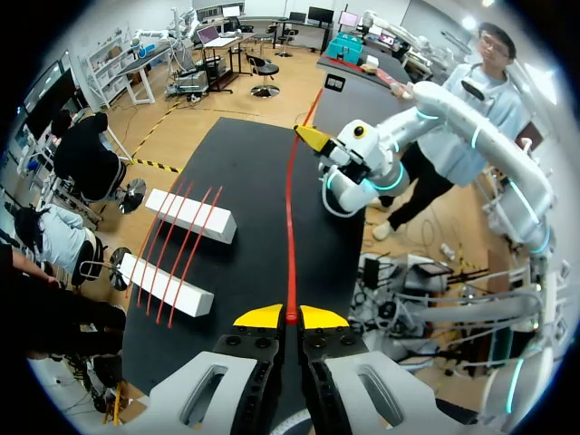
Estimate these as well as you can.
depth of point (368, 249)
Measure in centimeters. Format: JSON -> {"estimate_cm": 141.3}
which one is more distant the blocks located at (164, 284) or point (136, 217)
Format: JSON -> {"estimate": "point (136, 217)"}
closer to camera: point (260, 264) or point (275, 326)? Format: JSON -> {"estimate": "point (275, 326)"}
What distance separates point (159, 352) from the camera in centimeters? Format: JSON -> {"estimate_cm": 38.4}
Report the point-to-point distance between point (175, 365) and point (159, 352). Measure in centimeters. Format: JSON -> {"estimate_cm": 6.4}
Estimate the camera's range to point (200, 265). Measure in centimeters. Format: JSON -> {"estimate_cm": 51.2}
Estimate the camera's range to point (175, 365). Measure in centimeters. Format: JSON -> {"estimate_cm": 37.9}
